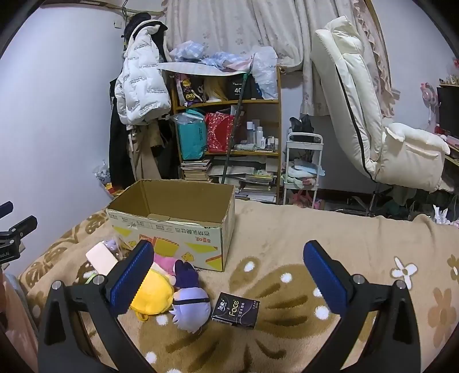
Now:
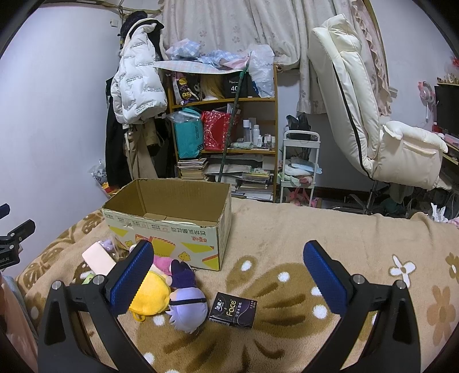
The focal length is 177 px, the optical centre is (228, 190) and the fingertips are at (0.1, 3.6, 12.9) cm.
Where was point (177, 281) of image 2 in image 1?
[180, 281]
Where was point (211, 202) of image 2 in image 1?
[215, 204]
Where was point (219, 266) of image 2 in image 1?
[222, 266]
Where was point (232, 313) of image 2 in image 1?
[235, 313]
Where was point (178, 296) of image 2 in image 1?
[181, 295]
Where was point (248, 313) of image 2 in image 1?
[251, 313]
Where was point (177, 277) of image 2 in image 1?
[181, 277]
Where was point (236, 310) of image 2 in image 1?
[239, 310]
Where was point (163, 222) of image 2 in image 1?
[167, 222]
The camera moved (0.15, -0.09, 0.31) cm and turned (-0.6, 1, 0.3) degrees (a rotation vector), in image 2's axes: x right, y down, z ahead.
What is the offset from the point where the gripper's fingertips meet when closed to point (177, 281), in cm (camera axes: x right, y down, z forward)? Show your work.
In image 1: (180, 281)
Lens distortion: too large to triangulate
Depth by eye: about 22.1 cm
Right of the camera: about -7.4 cm
Down from the camera: about 13.0 cm
From the fingertips = (right, down, depth) - fingertips = (-7.4, 13.0, 22.1) - (0.1, 3.6, 12.9) = (-7.5, 9.4, 9.2) cm
Between the fingers? no
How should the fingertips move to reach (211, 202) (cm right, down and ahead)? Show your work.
In image 1: (215, 204)
Lens distortion: small
Without the rotation = (215, 204) rotated by (0.6, -1, -0.3) degrees = (212, 202)
Disparity in x = 212 - 211 = 1 px, too small to triangulate
Depth by eye: about 39.6 cm
Right of the camera: about -3.9 cm
Down from the camera: about 2.8 cm
From the fingertips = (right, down, depth) - fingertips = (-3.9, 2.8, 39.6) - (0.1, 3.6, 12.9) = (-4.0, -0.8, 26.7) cm
Between the fingers? no
